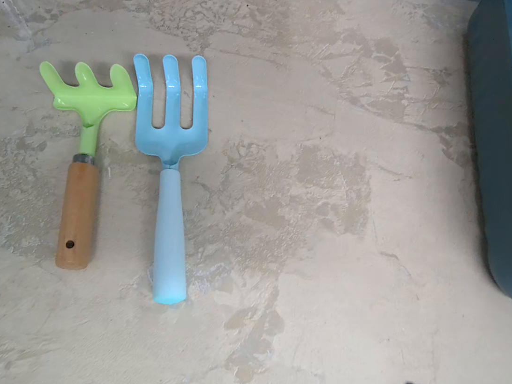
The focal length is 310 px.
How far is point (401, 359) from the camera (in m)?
0.259
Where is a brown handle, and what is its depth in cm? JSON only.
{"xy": [81, 194], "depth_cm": 25.1}
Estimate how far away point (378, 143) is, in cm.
31.8
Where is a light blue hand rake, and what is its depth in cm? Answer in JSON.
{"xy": [168, 142], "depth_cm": 27.9}
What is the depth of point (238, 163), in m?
0.294
